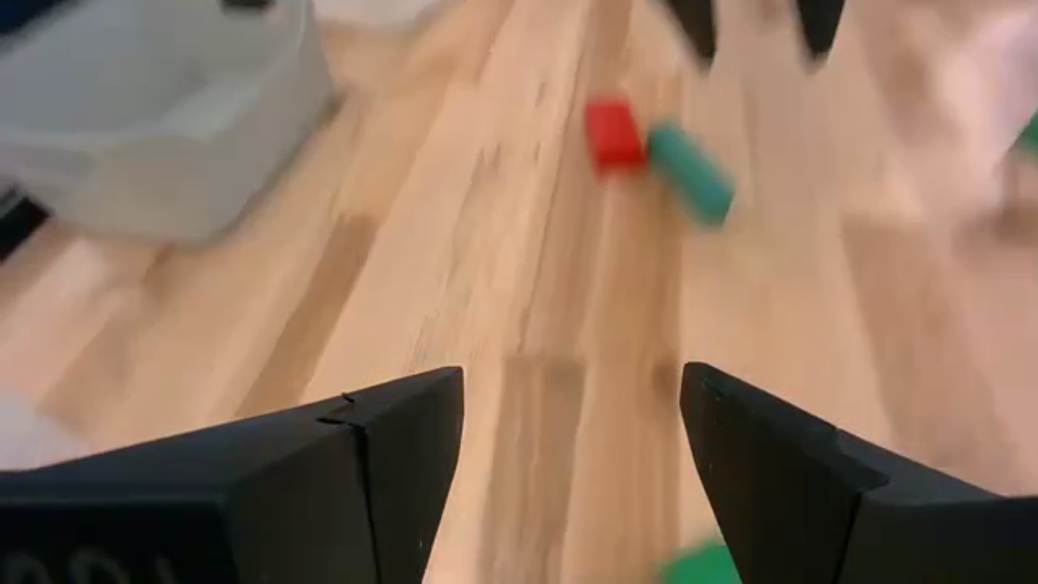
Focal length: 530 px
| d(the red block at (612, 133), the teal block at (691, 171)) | 6 cm. |
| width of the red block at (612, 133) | 4 cm. |
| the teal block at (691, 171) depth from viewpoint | 30 cm. |
